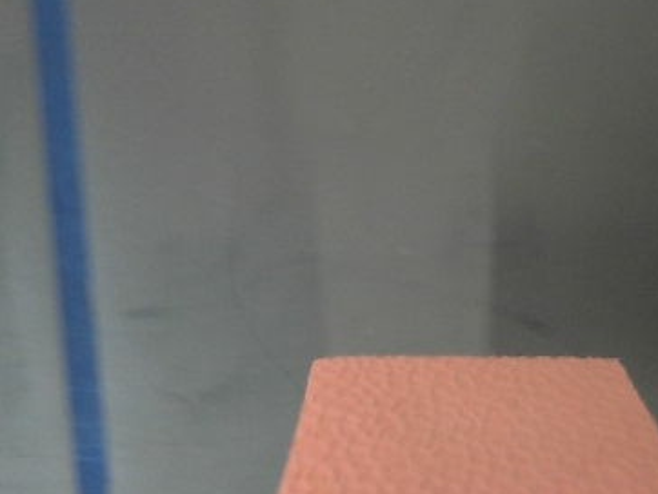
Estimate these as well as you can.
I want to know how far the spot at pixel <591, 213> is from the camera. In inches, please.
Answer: ~9.3 inches
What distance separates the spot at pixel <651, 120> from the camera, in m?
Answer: ~0.230 metres
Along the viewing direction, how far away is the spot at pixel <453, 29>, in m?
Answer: ~0.231 metres
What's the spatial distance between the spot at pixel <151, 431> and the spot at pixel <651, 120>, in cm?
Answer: ~17.0 centimetres
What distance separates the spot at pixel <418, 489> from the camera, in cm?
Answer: ~11.4 centimetres
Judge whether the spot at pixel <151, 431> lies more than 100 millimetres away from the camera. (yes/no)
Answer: yes
